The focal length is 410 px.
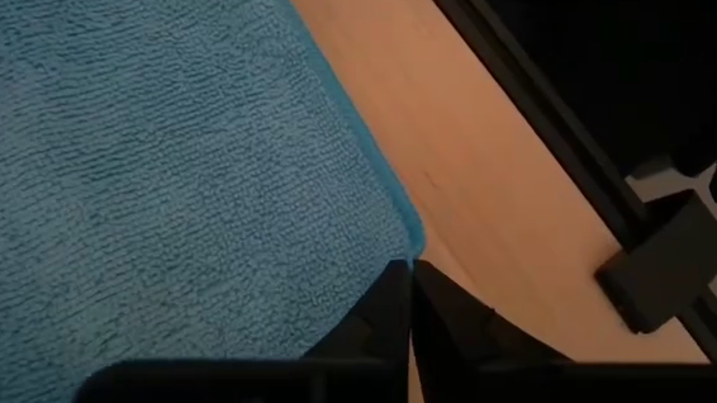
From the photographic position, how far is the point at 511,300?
0.412 ft

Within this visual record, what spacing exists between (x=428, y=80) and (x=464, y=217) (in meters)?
0.050

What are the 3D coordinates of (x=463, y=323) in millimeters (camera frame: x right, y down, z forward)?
(18, 21, 69)

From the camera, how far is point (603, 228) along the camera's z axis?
142mm

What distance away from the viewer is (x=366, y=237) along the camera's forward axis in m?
0.120

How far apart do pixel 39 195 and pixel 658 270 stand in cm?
18.4

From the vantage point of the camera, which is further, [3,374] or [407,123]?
[407,123]

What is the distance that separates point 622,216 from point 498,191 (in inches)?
1.96

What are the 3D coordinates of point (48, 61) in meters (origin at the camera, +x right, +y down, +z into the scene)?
(-0.083, -0.038, 0.115)

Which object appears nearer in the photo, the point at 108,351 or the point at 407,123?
the point at 108,351

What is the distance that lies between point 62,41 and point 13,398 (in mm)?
91

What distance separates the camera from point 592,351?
12.7 cm

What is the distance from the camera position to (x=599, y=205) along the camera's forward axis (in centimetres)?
14.3

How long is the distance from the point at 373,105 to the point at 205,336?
0.084 meters

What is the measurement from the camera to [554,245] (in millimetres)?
135

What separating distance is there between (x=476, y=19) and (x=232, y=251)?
0.122 metres

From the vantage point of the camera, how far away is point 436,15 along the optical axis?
15.3cm

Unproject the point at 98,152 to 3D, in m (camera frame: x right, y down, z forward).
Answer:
(-0.069, -0.013, 0.111)

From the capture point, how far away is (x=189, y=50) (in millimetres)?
125

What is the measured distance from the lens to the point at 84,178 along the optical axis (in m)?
0.109
